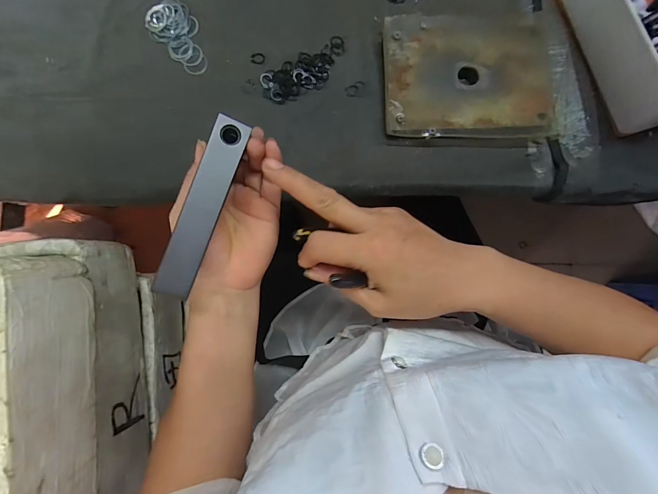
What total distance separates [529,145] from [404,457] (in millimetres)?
300

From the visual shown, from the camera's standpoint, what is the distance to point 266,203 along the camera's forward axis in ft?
0.88

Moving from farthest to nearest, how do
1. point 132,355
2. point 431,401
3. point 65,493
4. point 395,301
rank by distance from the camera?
point 132,355 → point 65,493 → point 395,301 → point 431,401

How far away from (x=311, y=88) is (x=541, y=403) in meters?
0.31

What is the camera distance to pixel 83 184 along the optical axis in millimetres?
311

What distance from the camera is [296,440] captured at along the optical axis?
7.82 inches

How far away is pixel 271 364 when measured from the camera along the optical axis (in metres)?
0.40

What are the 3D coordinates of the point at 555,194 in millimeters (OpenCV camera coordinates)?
(216, -50, 315)

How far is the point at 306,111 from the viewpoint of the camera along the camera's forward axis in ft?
1.05

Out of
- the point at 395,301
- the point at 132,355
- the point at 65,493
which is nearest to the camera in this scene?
the point at 395,301

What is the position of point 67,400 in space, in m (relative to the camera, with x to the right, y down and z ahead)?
(-0.213, 0.125, 0.270)

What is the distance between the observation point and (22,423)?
9.05 inches

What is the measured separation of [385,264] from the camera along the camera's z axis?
0.682ft

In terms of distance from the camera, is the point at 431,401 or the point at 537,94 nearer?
the point at 431,401

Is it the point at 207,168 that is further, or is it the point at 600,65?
the point at 600,65

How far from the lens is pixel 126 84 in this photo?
0.32 m

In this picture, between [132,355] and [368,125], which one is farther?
[132,355]

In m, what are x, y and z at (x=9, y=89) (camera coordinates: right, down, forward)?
(-0.306, -0.151, 0.316)

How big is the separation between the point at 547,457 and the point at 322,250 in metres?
0.16

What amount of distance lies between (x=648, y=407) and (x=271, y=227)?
24.8 centimetres

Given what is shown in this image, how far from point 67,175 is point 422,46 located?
0.36 meters

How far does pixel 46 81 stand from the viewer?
31.9 centimetres

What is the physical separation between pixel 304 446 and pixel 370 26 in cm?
36.8
